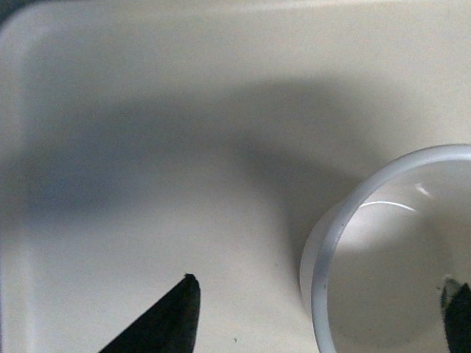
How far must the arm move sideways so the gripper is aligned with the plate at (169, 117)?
6.5 cm left.
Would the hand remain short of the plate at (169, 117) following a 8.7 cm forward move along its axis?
Yes.
